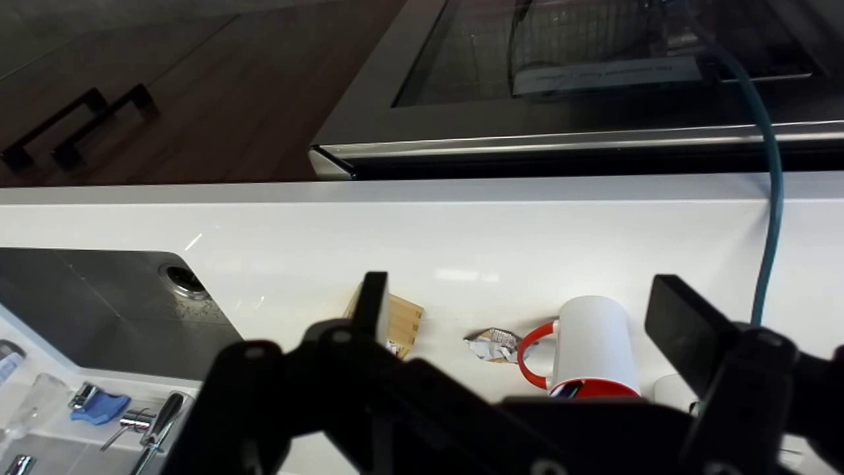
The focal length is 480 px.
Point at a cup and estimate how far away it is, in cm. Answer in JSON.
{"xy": [593, 373], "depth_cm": 47.8}
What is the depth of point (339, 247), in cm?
57.4
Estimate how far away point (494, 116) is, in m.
0.525
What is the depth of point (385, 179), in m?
0.551
